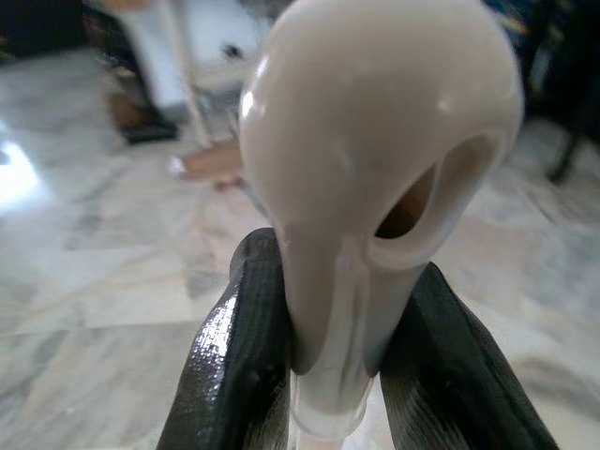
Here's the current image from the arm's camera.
- depth at point [25, 402]: 876 mm.
- camera range to point [16, 336]: 996 mm.
- depth reading for point [390, 278]: 59 mm.
- camera range to point [149, 316]: 1005 mm.
- sensor-to-point [368, 34] distance: 54 mm.
- point [443, 307] depth estimate: 65 mm.
